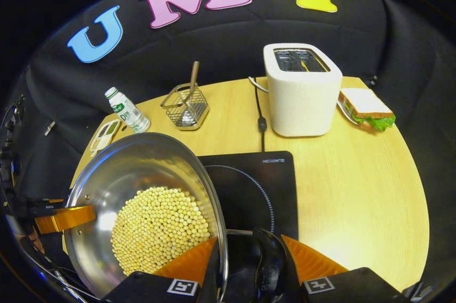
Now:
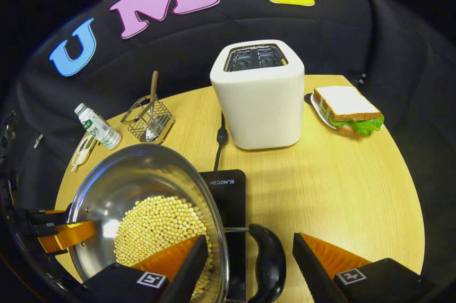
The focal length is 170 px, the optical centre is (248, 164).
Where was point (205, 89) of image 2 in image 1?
[236, 82]
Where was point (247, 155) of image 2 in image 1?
[285, 141]
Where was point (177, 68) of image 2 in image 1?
[205, 60]
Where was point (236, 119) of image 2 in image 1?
[279, 111]
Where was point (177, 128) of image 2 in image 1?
[213, 115]
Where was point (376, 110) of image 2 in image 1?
[389, 111]
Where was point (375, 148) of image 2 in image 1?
[388, 143]
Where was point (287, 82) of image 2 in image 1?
[327, 85]
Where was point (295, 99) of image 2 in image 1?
[331, 98]
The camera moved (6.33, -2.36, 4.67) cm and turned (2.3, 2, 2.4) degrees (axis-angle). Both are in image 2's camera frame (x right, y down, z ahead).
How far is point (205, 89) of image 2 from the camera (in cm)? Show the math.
Match in image 1: (236, 82)
Lens distortion: too large to triangulate
Depth ≈ 48.6 cm
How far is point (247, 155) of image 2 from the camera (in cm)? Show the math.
Match in image 1: (285, 141)
Lens distortion: small
Without the rotation = (285, 141) rotated by (-2.3, -2, -2.4) degrees = (278, 147)
Shift in x = 278 − 247 = 31 px
Pixels from centre = 278 − 248 = 30 px
Depth = (focal length × move right − pixels from centre × move ahead) ÷ shift = (170 × 6.33 − 30 × 4.67) ÷ 31 = (1076.1 − 140.1) ÷ 31 = 936 ÷ 31 = 30.2 cm
